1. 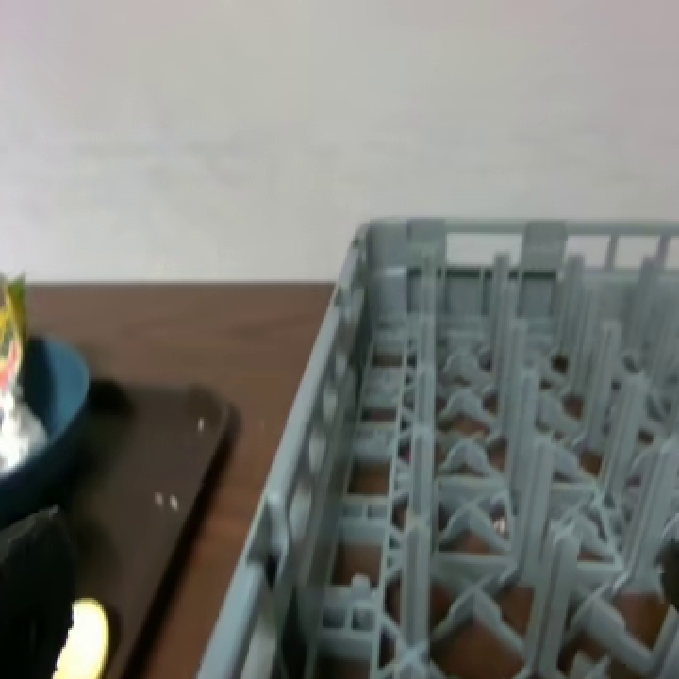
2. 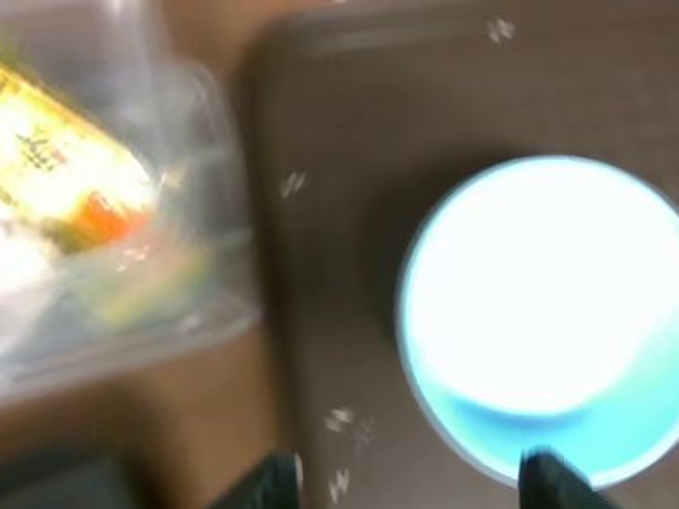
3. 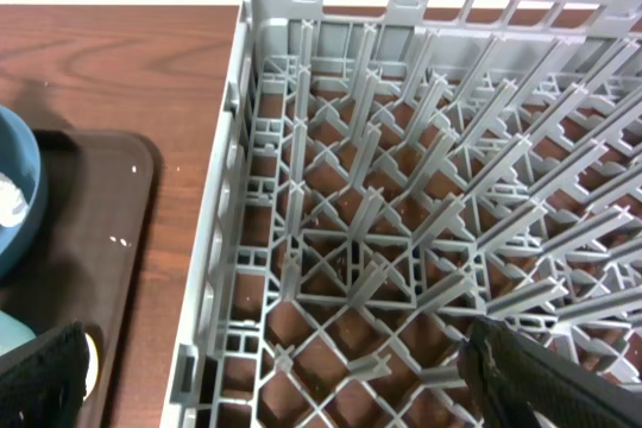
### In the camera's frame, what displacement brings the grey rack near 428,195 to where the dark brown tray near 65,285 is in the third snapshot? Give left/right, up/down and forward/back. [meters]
Left: 0.314 m, then down: 0.077 m, then back: 0.027 m

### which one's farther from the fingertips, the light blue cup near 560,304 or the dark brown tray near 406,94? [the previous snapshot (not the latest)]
The dark brown tray

